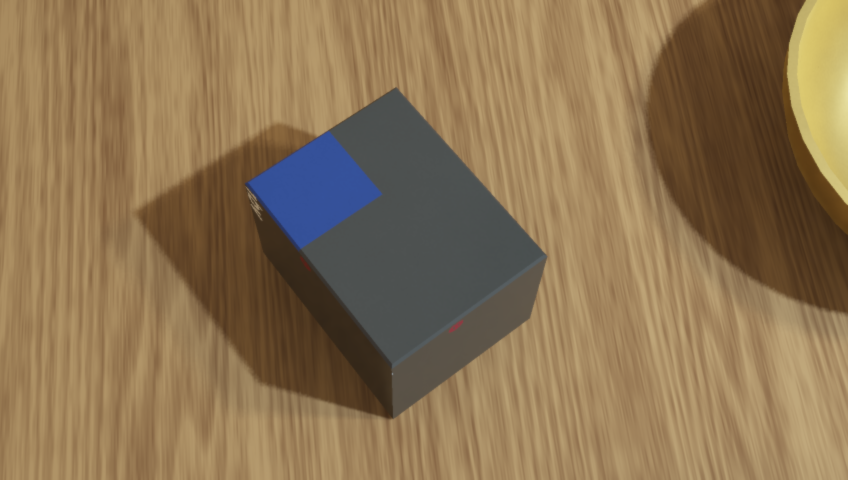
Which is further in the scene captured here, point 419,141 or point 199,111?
point 199,111

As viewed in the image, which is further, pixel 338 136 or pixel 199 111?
pixel 199 111

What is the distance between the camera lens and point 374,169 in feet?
1.030

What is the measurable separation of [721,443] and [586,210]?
86 mm

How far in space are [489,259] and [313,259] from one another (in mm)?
48

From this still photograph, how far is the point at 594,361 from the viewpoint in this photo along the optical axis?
342 millimetres

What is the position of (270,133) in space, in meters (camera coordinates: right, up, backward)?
(-0.052, 0.036, -0.375)

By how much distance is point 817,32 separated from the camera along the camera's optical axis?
0.362 metres

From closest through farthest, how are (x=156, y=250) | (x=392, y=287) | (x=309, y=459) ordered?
(x=392, y=287) → (x=309, y=459) → (x=156, y=250)

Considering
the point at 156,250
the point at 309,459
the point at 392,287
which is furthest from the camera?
the point at 156,250

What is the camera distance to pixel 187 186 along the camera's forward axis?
0.365 metres

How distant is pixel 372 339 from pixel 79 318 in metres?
0.108

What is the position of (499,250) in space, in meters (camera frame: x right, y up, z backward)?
(0.021, -0.003, -0.304)

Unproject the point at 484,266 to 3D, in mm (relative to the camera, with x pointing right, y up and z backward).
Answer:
(17, -7, -302)

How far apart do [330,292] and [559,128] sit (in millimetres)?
118

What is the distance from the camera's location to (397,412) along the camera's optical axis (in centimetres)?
32.9

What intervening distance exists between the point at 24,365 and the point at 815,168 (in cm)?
24.4

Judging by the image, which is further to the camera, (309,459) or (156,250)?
(156,250)

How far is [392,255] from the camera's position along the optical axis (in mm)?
303

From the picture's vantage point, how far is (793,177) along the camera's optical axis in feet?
1.216

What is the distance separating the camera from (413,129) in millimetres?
320

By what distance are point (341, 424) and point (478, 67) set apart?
0.136 meters

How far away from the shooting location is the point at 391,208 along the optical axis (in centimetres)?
30.9
